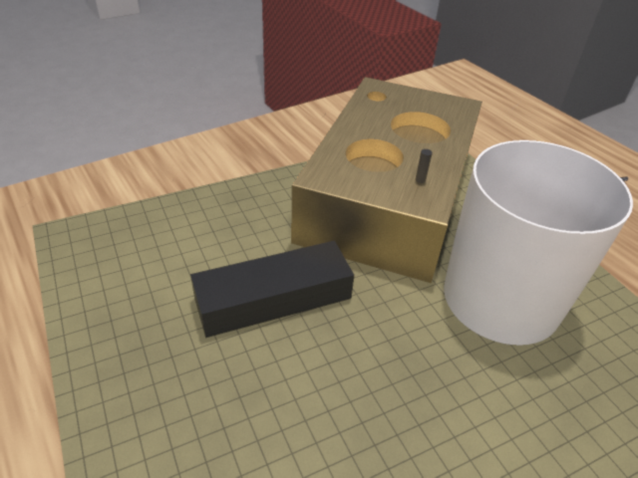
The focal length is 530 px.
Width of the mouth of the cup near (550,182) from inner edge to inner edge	3.1 inches
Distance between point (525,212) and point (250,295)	7.2 inches
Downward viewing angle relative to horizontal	43°
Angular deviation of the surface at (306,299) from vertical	0°
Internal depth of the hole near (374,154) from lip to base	0.6 inches
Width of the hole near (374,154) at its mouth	1.6 inches
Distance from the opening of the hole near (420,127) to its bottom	0.5 inches
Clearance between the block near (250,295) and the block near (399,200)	0.3 inches
